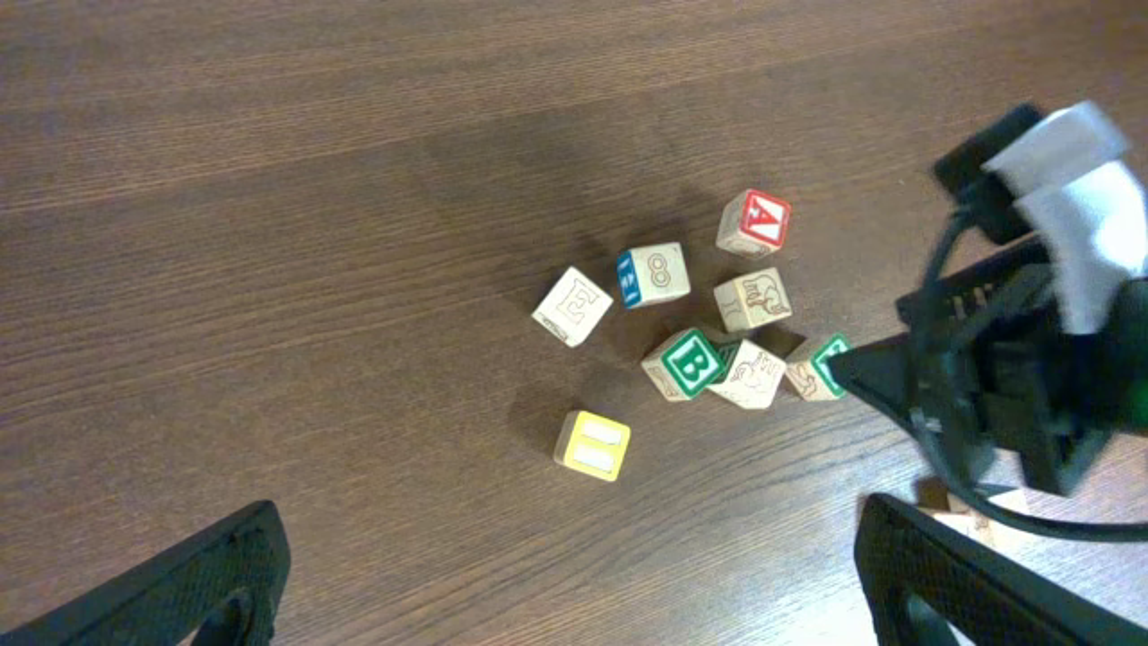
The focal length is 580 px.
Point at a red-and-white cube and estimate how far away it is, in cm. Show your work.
Location: (756, 221)
Endpoints: (721, 216), (787, 232)
Size in pixels = sqrt((787 - 721)**2 + (232 - 216)**2) = 68 px
Real size ~ 4.1 cm
Distance from the camera = focal length * real size / size in pixels = 580 * 4.1 / 68 = 35.0 cm
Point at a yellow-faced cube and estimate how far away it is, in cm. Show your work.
Location: (592, 444)
Endpoints: (561, 434), (626, 456)
Size in pixels = sqrt((626 - 561)**2 + (456 - 434)**2) = 69 px
Real size ~ 3.6 cm
Distance from the camera = focal length * real size / size in pixels = 580 * 3.6 / 69 = 30.3 cm
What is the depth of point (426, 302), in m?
0.330
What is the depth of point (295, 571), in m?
0.293
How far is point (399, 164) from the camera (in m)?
0.340
